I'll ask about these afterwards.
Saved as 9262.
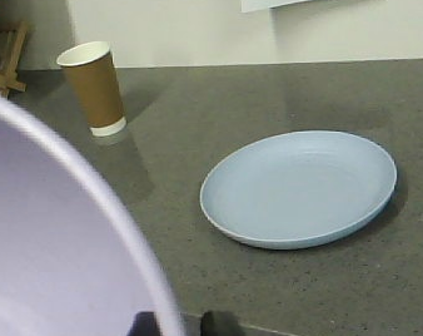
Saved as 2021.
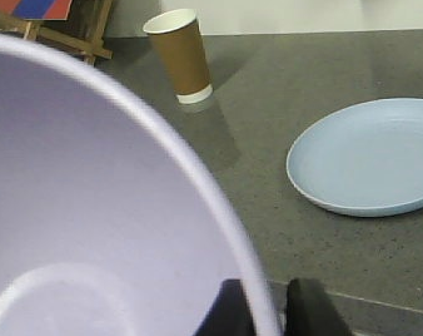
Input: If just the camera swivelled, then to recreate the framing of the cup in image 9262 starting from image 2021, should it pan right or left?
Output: right
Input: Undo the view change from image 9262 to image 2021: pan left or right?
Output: right
